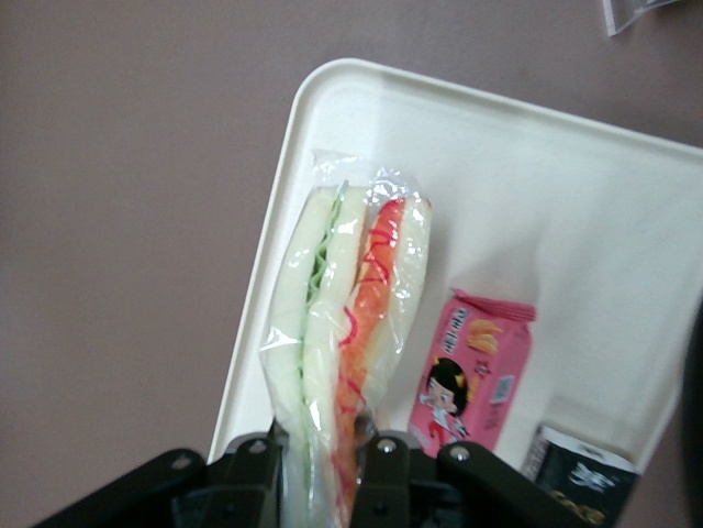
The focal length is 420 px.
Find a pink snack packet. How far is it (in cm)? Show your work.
Pixel: (481, 343)
Endpoints: (427, 363), (514, 391)
Size in pixels = √((514 - 427)² + (391 - 363)²) = 91 px
Actual size ≈ 5.2 cm
Distance from the camera = focal length · actual size / size in pixels = 420 · 5.2 / 91 = 24.0 cm
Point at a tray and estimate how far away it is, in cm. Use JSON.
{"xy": [567, 215], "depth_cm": 24.8}
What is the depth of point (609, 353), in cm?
25.7
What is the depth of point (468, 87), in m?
0.247
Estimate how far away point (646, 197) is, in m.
0.239
